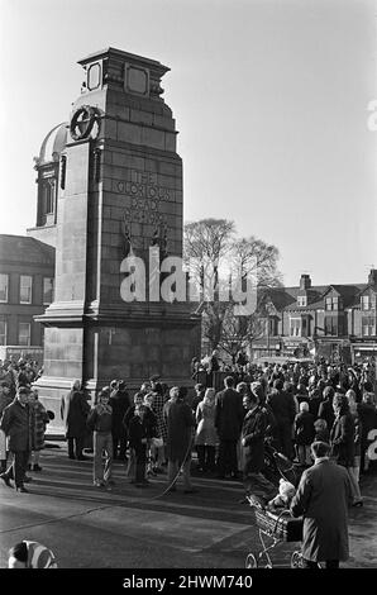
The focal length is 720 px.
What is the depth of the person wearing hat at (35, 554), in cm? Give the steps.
Opposite edges: (7, 559), (56, 559)
True span ~ 36.5 cm
Span in the image = 56 - 7 = 49 px
Depth = focal length * true span / span in the image = 720 * 36.5 / 49 = 536.3 cm
